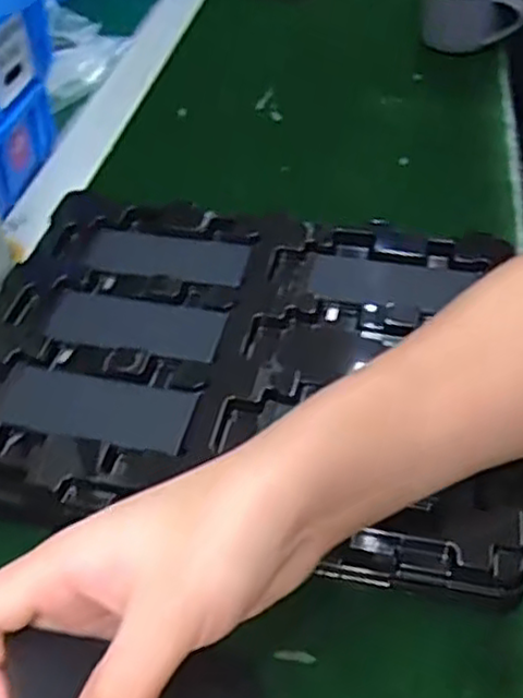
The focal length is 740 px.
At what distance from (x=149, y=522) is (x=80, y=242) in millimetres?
249

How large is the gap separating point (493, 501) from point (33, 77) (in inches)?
15.12

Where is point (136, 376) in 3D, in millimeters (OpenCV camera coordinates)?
(-61, 14, 364)

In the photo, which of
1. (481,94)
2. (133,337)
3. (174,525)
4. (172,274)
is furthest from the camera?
(481,94)

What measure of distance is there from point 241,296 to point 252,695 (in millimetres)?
200

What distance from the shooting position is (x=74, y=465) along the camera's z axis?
1.065ft

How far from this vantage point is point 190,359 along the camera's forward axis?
375mm

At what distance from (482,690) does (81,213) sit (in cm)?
33.5

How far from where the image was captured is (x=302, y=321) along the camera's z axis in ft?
1.289

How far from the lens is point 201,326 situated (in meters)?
0.391

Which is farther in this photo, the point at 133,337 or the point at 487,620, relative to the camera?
the point at 133,337

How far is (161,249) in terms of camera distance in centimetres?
43.4

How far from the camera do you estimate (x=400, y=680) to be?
0.938 feet

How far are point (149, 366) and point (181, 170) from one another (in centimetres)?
39.1

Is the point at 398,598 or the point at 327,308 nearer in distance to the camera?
the point at 398,598

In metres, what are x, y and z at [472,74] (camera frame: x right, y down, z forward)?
(0.180, -0.234, 0.637)

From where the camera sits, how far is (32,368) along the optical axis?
0.369 metres

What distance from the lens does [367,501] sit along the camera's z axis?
261 millimetres

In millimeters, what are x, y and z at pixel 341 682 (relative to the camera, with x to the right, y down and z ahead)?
(31, 127, 285)

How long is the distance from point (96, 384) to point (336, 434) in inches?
6.03

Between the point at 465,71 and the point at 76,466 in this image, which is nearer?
the point at 76,466

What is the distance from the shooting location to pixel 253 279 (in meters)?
0.410

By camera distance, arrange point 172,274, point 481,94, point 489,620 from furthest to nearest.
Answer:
point 481,94 > point 172,274 > point 489,620
